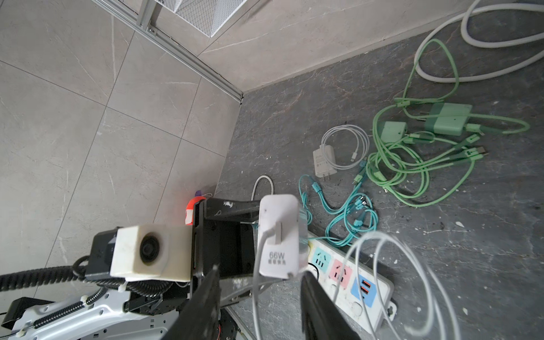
[request] With only the camera's flash lighting them and equally reflective surfaces, which should I tell someone will look brighter, the power strip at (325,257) or the white adapter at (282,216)?
[reply] The white adapter
[request] Pulled directly away from the camera, would the power strip lead the way ahead of the white adapter?
[reply] Yes
